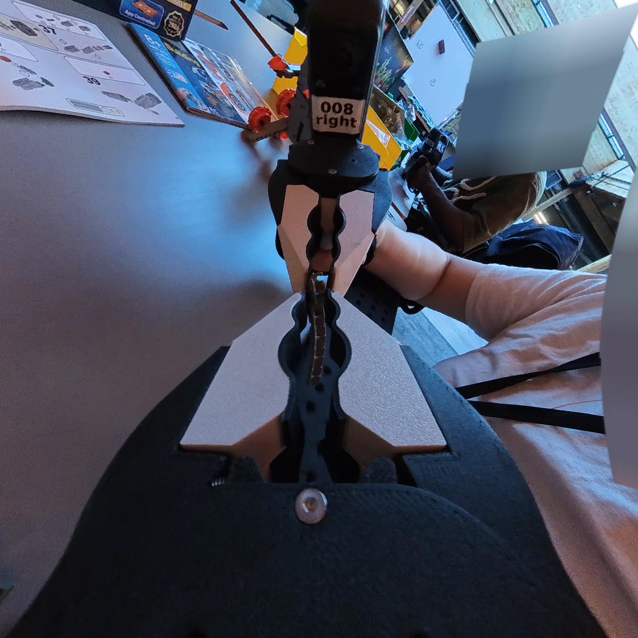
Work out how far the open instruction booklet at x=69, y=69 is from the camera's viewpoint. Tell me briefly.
That's 23.4 cm.

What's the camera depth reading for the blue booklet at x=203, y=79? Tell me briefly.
Approximately 38.3 cm.

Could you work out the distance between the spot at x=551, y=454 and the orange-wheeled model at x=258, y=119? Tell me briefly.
51.9 cm or so.

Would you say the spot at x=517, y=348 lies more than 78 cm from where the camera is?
No

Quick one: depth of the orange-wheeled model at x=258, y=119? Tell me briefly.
Depth: 39.1 cm.

